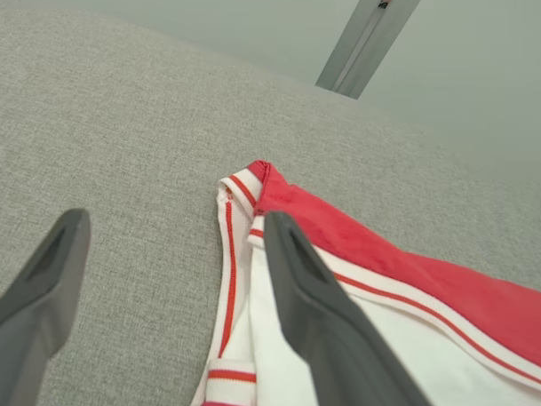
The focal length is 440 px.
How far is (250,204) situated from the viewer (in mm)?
248

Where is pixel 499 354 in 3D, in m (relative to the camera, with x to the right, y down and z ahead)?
(0.101, 0.068, 0.222)

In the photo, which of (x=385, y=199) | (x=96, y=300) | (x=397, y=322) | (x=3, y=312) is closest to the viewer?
(x=3, y=312)

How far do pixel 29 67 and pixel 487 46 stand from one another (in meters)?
0.705

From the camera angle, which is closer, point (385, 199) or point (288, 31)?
point (385, 199)

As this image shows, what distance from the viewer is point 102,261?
199 mm

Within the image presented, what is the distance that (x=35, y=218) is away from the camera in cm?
19.9

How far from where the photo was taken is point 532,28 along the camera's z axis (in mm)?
745

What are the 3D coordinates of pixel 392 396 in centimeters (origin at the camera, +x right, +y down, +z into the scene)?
(1.7, 2.8, 6.9)

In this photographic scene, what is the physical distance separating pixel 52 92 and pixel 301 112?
210 mm

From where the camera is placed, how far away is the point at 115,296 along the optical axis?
0.190 m

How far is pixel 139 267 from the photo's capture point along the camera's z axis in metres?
0.206

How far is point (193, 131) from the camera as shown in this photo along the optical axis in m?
0.301

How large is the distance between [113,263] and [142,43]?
0.261 metres

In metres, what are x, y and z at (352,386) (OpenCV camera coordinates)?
(0.012, 0.028, 0.070)

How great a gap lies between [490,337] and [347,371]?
0.181m

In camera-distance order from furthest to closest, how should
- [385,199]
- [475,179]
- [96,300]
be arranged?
[475,179] → [385,199] → [96,300]

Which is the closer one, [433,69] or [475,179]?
[475,179]

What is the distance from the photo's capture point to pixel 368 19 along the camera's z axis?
737 millimetres

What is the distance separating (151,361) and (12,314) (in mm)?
124

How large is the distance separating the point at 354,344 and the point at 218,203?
0.582ft

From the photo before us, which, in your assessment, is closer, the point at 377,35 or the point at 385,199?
the point at 385,199

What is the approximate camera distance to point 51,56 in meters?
0.310
